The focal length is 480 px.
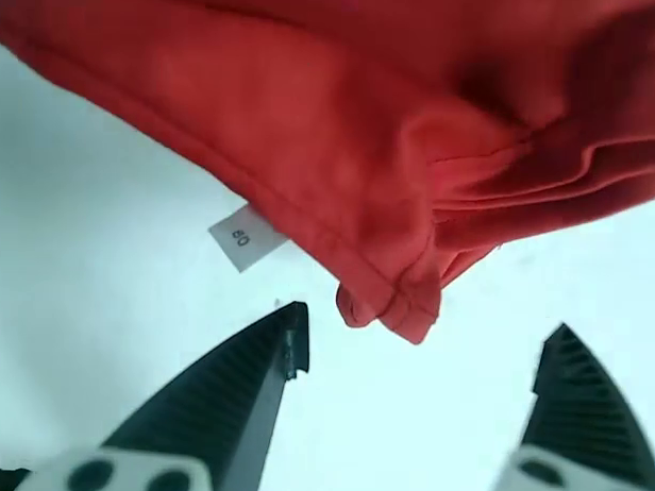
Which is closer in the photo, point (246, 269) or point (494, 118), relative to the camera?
point (494, 118)

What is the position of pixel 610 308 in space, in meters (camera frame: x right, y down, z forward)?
(0.114, 0.025, 0.192)

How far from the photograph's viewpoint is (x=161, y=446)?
81mm

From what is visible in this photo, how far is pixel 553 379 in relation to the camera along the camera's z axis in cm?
10.0

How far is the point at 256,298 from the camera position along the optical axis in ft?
0.656

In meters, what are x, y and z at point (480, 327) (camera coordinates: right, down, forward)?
(0.064, 0.035, 0.200)

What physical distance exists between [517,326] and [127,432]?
0.162 m

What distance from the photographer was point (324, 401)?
0.730ft

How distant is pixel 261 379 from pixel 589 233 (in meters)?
0.140

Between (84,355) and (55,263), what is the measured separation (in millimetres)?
47

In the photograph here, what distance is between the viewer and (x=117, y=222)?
18.9cm

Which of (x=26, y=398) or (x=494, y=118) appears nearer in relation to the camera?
(x=494, y=118)

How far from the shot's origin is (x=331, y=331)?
0.673 feet

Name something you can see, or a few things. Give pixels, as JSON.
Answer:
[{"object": "white tag", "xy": [238, 240]}]

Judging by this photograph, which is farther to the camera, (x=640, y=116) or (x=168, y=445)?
(x=640, y=116)

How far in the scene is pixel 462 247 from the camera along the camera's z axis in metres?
0.175

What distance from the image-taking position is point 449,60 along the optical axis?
15.7cm

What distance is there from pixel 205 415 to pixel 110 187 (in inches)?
4.85
